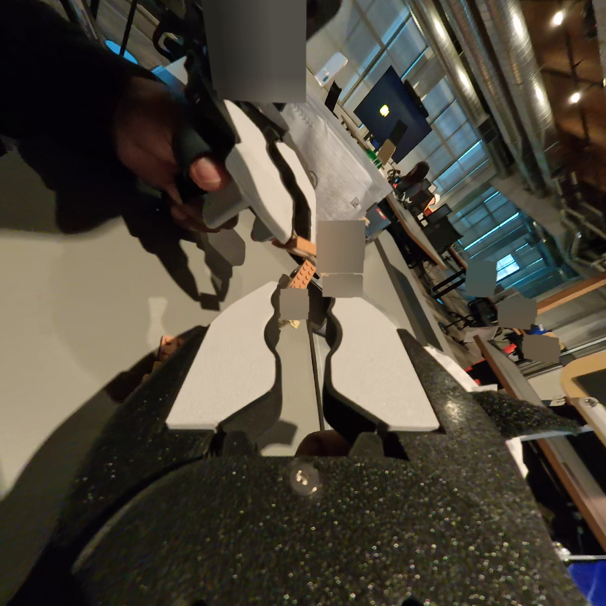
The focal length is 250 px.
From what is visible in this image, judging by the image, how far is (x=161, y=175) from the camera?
0.659ft

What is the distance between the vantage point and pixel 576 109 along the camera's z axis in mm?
3650

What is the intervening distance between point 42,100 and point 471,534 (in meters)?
0.311

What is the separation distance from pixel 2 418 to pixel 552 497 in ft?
6.750

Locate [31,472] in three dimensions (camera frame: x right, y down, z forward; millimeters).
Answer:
(-111, 69, 104)

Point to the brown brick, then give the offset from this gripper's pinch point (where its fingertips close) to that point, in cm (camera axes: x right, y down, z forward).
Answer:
[305, 244], offset (0.1, -2.4, 0.3)

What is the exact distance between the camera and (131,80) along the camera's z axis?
0.596ft

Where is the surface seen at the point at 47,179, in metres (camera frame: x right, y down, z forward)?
(-0.179, -0.087, 0.178)

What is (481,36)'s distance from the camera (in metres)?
3.724

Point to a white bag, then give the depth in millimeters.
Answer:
(331,170), 333 millimeters

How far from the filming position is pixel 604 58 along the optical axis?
7.374ft

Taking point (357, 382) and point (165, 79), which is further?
point (165, 79)

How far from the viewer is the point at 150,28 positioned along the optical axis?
2.685 meters

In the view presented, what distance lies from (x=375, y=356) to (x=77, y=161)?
269 millimetres

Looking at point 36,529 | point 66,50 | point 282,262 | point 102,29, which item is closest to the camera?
point 36,529

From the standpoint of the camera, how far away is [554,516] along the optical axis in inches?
48.70

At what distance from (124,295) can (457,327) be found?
553.3 centimetres

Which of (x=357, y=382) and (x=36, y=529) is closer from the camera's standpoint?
(x=357, y=382)

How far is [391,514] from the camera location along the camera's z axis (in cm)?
4.5
